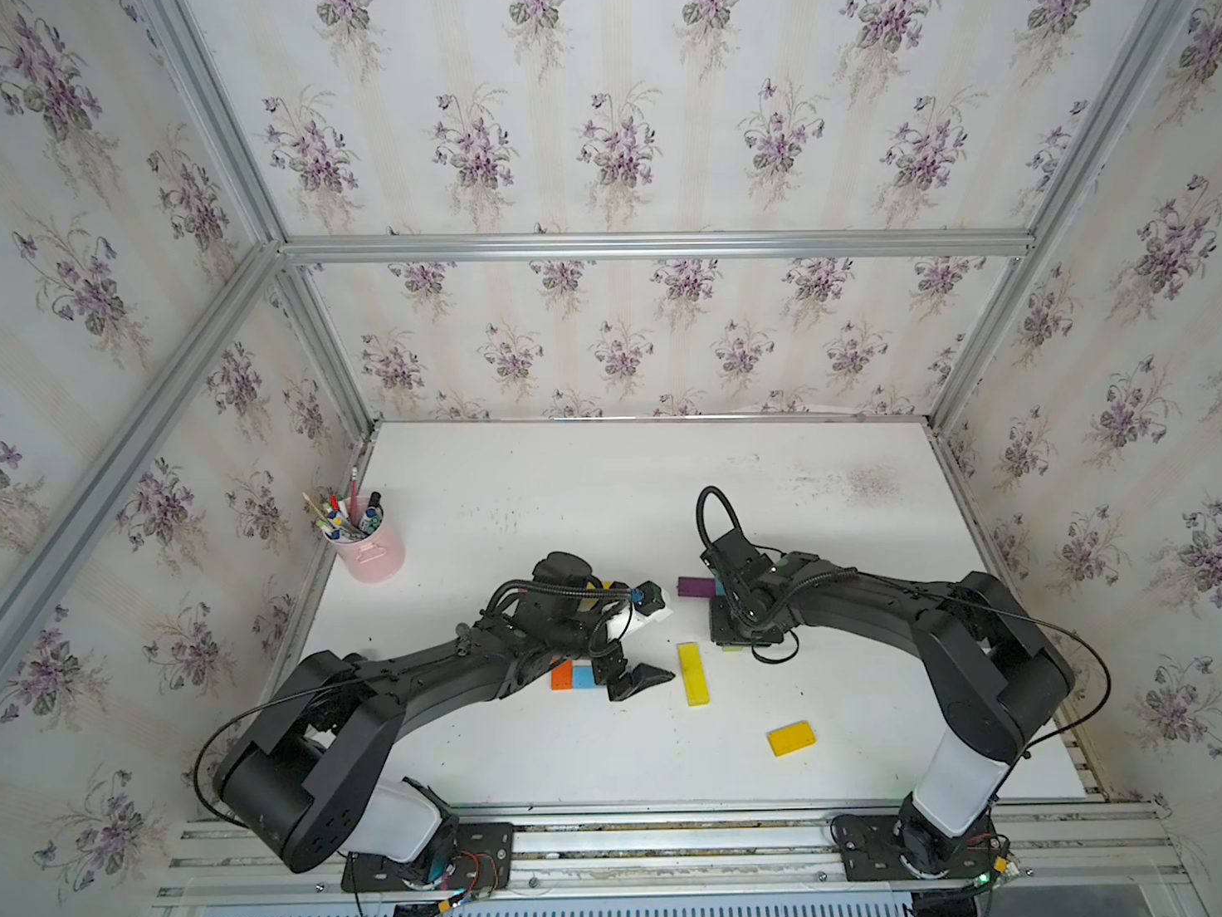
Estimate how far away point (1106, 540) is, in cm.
87.5
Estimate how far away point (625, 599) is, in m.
0.800
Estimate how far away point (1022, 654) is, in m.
0.494
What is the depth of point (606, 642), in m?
0.753
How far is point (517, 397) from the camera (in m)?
1.237
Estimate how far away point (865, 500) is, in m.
1.117
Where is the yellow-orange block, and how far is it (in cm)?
(791, 738), 83.9 cm
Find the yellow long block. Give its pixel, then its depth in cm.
(696, 684), 88.4 cm
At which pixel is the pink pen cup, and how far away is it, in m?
(377, 557), 0.948 m
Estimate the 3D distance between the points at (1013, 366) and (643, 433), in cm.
68.0
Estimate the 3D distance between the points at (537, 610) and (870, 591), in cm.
35.7
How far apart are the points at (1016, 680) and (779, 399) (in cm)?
85.6
